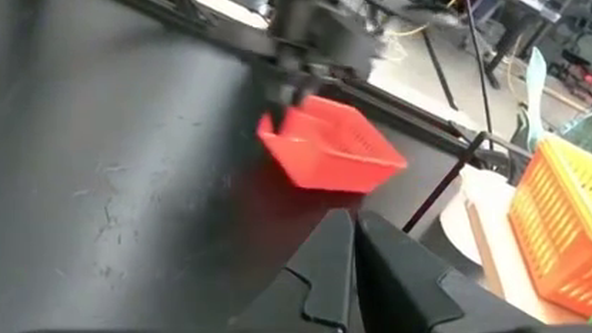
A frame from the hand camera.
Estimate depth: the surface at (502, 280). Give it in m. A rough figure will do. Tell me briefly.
The camera sees the surface at (502, 280) at a depth of 0.27 metres.
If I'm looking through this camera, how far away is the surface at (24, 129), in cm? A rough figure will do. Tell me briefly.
The distance between the lens and the surface at (24, 129) is 39 centimetres.
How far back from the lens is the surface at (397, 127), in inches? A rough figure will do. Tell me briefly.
The surface at (397, 127) is at a depth of 27 inches.
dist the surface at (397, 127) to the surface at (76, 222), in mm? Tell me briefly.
The estimated distance from the surface at (76, 222) to the surface at (397, 127) is 476 millimetres.
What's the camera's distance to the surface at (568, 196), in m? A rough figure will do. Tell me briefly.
Seen from the camera, the surface at (568, 196) lies at a depth of 0.27 metres.
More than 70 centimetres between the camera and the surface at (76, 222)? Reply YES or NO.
NO
